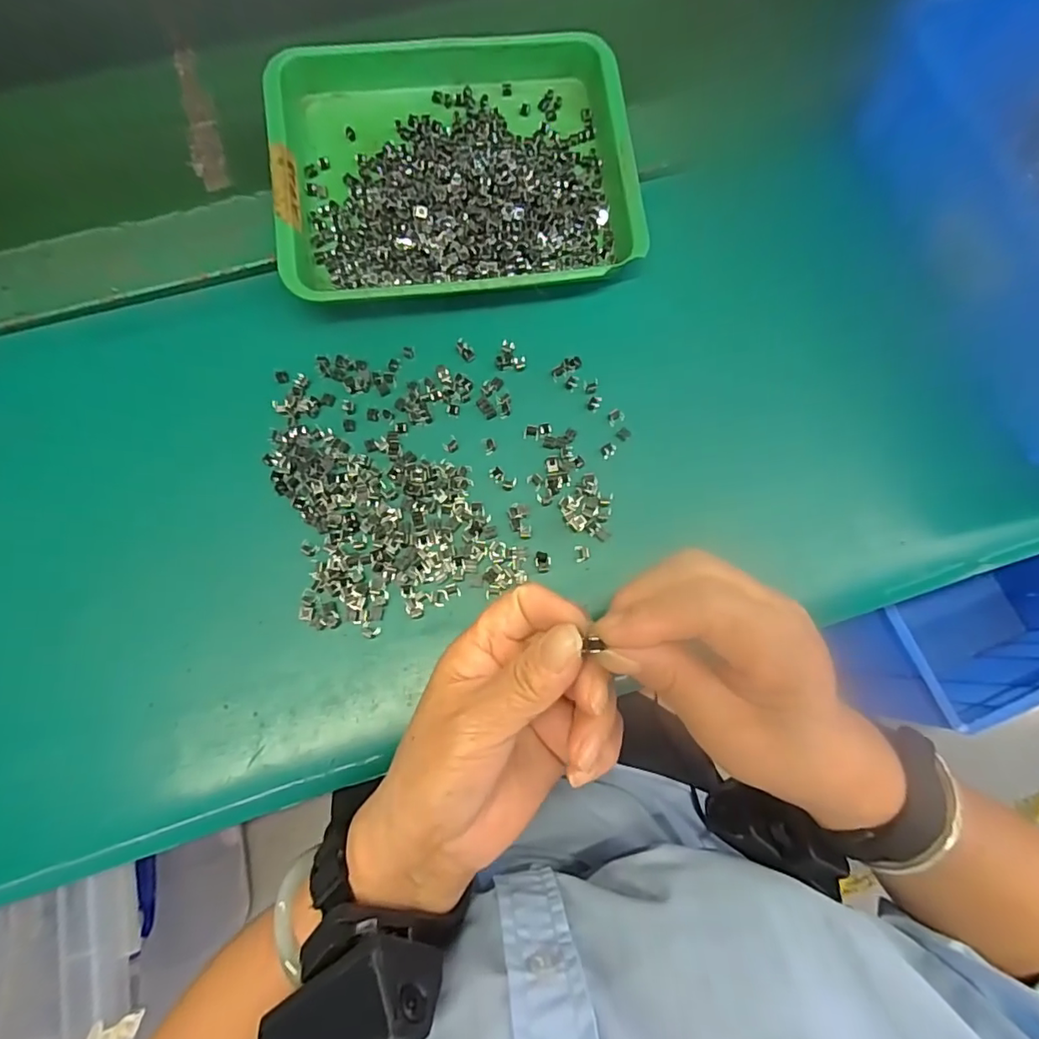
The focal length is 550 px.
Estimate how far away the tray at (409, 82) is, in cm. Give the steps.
Opposite edges: (269, 166), (636, 166)
Actual size ≈ 22.6 cm
Apparent size = 636 − 269 = 367 px
Depth = focal length × actual size ÷ apparent size = 550 × 22.6 ÷ 367 = 33.9 cm
